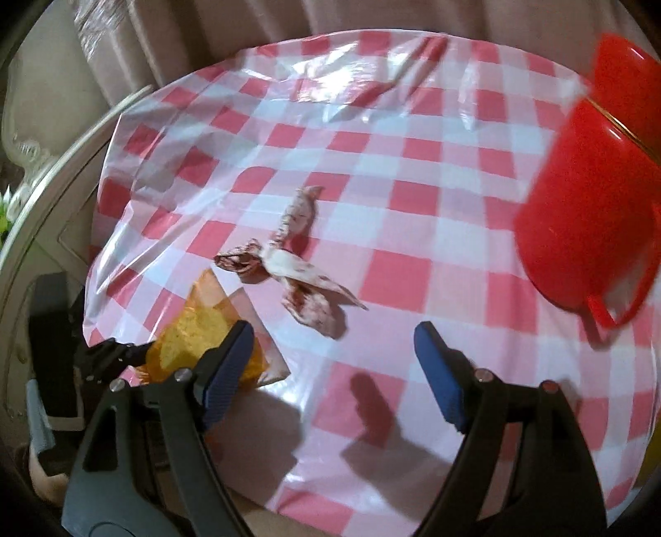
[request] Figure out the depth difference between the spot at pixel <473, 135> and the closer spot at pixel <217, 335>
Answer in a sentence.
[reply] The spot at pixel <473, 135> sits deeper in the scene than the spot at pixel <217, 335>, by 0.14 metres.
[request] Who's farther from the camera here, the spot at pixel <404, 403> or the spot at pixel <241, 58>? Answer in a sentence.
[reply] Between the spot at pixel <404, 403> and the spot at pixel <241, 58>, the object deeper in the scene is the spot at pixel <241, 58>.
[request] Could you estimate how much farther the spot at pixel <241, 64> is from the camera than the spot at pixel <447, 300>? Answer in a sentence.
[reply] From the camera, the spot at pixel <241, 64> is more distant than the spot at pixel <447, 300> by 0.21 metres.
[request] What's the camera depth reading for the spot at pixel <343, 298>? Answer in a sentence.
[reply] The spot at pixel <343, 298> is at a depth of 0.21 metres.
